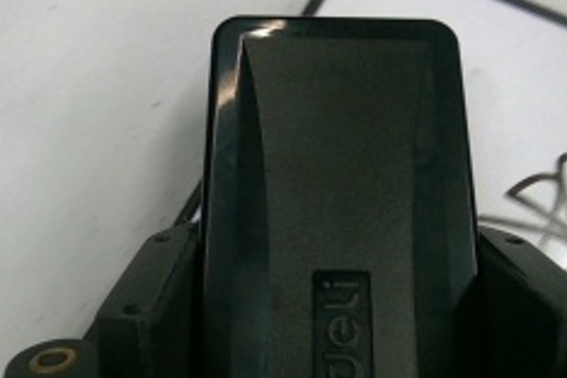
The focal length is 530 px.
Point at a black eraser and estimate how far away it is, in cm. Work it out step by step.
Pixel: (335, 277)
Edge pixels: (204, 268), (476, 268)
Size in the image = 476 - 204 = 272 px
Actual size: about 4.2 cm
Depth = focal length * actual size / size in the image = 530 * 4.2 / 272 = 8.2 cm
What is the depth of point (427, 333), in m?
0.078
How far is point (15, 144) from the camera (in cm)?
13.6
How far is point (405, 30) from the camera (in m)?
0.093
